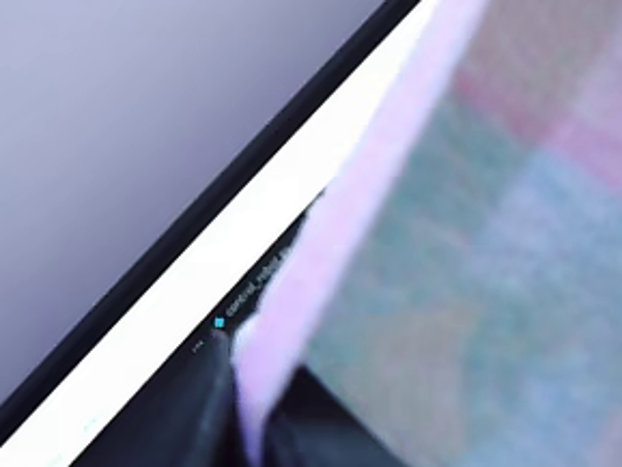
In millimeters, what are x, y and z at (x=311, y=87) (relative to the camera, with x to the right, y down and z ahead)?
(0, -47, 314)

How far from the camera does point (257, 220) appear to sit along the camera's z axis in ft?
1.027

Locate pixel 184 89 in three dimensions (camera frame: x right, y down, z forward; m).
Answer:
(-0.048, -0.054, 0.361)

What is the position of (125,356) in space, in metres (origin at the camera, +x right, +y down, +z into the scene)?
(-0.058, 0.039, 0.305)

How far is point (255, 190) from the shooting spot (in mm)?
311

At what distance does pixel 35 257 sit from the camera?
360 mm

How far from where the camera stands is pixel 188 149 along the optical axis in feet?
1.206

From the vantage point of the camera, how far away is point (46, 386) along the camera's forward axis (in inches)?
11.62

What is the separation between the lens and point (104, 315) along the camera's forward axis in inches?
11.71

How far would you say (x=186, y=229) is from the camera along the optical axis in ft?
0.993

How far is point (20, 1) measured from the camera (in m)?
0.336

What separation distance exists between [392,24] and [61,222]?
0.143 metres

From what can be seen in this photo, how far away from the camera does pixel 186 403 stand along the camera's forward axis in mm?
110
